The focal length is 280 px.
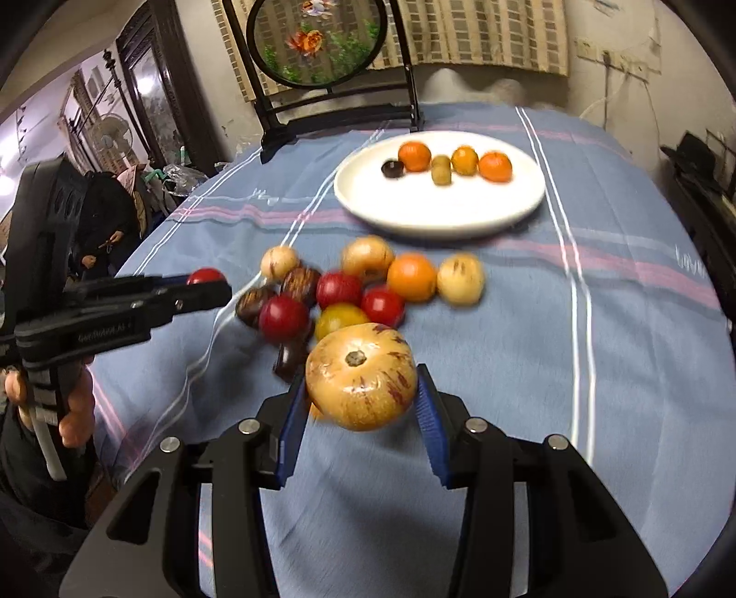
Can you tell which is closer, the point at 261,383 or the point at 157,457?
the point at 157,457

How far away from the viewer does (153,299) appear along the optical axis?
0.12 metres

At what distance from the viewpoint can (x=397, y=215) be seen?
30.0 centimetres

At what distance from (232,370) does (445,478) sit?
0.21 meters

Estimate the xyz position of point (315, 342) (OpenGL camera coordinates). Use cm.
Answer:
(-3.9, -3.4, -22.3)

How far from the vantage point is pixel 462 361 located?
7.22 inches

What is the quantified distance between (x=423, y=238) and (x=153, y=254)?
0.47 m

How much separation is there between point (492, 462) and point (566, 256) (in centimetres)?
23.3

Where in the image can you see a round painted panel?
[318,41]

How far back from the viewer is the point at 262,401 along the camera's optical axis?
0.641 feet

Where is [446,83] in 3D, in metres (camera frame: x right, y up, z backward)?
(0.324, 0.859, -0.840)

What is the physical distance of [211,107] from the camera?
122.4 centimetres

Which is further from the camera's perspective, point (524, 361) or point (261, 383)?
point (261, 383)

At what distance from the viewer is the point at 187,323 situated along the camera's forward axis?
271 millimetres

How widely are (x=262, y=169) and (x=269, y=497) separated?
0.58m

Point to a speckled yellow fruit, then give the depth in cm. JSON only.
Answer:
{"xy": [361, 375], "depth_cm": 10.0}

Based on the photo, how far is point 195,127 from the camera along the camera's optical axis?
3.907ft

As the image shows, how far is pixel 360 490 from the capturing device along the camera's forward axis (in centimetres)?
14.2

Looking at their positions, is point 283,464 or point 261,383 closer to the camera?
point 283,464
